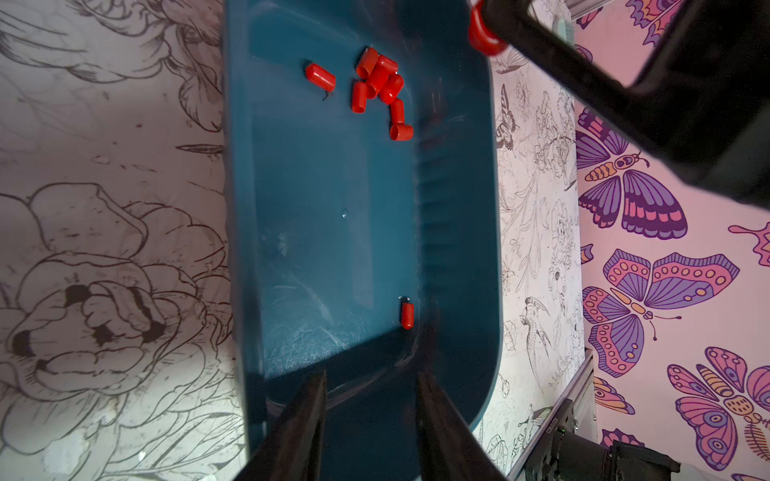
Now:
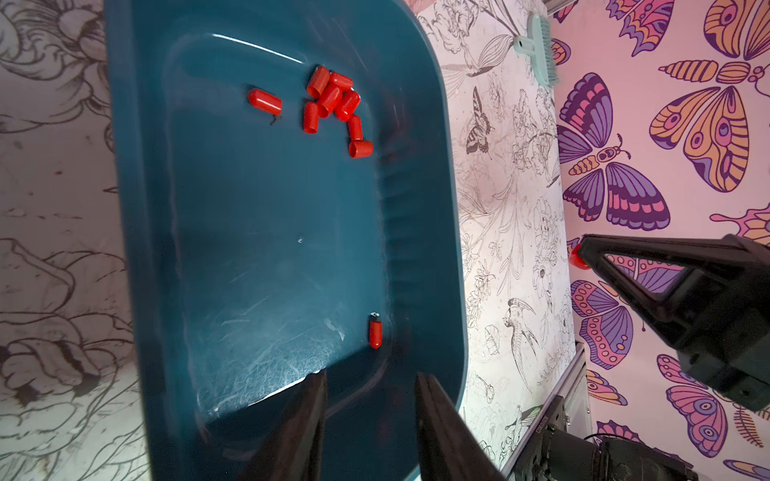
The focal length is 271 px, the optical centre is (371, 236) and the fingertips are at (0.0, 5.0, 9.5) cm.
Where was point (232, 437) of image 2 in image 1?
[276, 398]
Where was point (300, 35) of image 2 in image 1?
[354, 15]
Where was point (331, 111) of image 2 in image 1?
[377, 93]
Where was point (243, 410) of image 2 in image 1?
[287, 374]
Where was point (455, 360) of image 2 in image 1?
[489, 348]
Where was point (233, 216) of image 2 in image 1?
[287, 185]
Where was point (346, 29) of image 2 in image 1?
[396, 13]
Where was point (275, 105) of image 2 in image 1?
[329, 81]
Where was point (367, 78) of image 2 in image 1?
[412, 64]
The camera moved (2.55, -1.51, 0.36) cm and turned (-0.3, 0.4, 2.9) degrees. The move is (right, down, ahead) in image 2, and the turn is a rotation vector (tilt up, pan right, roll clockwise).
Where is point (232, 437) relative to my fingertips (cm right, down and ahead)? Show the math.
Same point in image 1: (276, 398)
Lens distortion: small
Without the rotation = (276, 398) rotated by (0.3, -0.4, -2.9) degrees = (282, 401)
Disparity in x = 282 - 232 = 50 px
Pixels from centre = 282 - 371 = -89 px
Depth = (focal length * move right - pixels from centre * move ahead) / disparity = (271 * 2.55 - (-89) * 0.36) / 50 = (691.05 - (-32.04)) / 50 = 723.09 / 50 = 14.5 cm
Right of the camera ~ -7.4 cm
Down from the camera ~ 10.1 cm
From the fingertips = (right, down, depth) - fingertips = (-7.4, 10.1, 14.5) - (0.0, 5.0, 9.5) = (-7.4, 5.1, 5.0) cm
If I closed now, would that point be between the fingertips? no
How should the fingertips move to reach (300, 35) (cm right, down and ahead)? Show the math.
Same point in image 1: (354, 15)
Lens distortion: small
Without the rotation = (354, 15) rotated by (0.3, -0.4, -2.9) degrees = (341, 14)
Disparity in x = 341 - 300 = 41 px
Pixels from centre = 341 - 371 = -30 px
Depth = (focal length * move right - pixels from centre * move ahead) / disparity = (271 * 2.55 - (-30) * 0.36) / 41 = (691.05 - (-10.8)) / 41 = 701.85 / 41 = 17.1 cm
Right of the camera ~ -4.5 cm
Down from the camera ~ -12.0 cm
From the fingertips = (right, down, depth) - fingertips = (-4.5, -12.0, 17.1) - (0.0, 5.0, 9.5) = (-4.5, -17.0, 7.6) cm
If I closed now, would that point be between the fingertips? no
